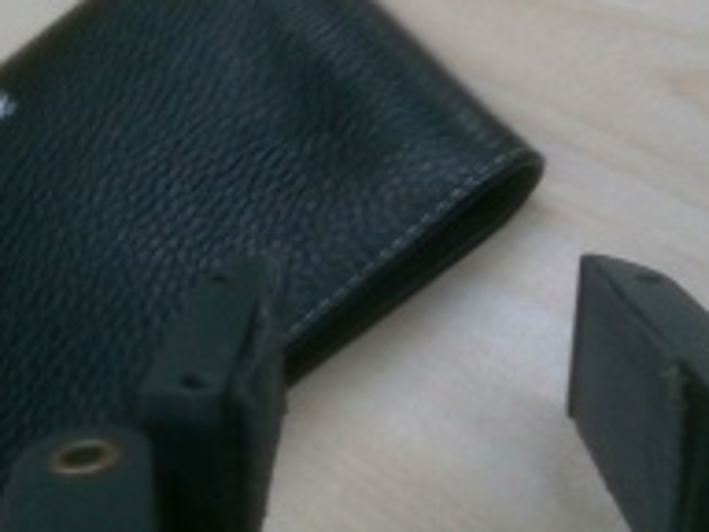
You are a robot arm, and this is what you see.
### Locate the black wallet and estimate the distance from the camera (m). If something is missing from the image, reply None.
(168, 168), 0.160 meters

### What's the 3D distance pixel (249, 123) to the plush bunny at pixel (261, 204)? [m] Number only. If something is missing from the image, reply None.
None

